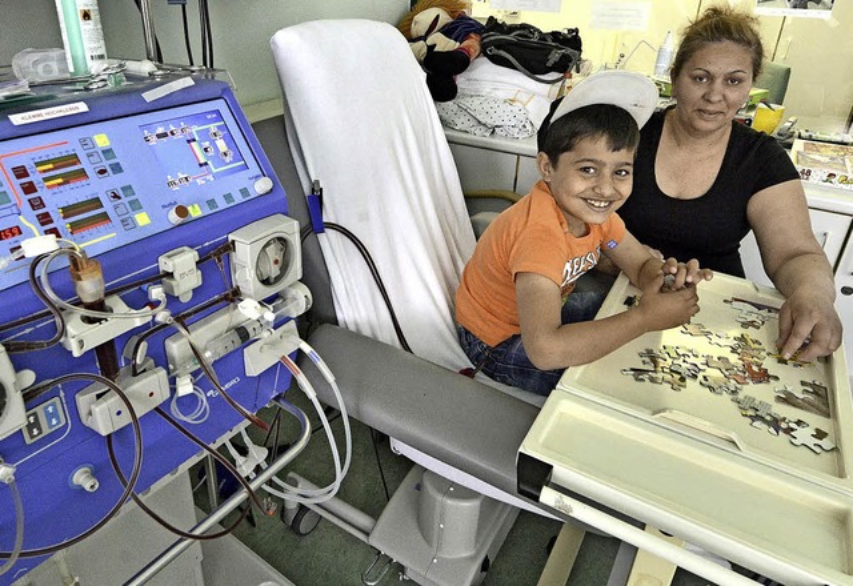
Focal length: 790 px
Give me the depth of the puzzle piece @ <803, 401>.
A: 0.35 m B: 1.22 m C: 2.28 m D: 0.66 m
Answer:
B
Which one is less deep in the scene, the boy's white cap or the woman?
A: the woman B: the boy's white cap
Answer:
B
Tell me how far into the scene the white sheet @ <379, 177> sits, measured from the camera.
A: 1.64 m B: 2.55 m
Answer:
A
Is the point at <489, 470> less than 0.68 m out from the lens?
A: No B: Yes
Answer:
A
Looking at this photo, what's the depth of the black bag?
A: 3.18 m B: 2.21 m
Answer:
B
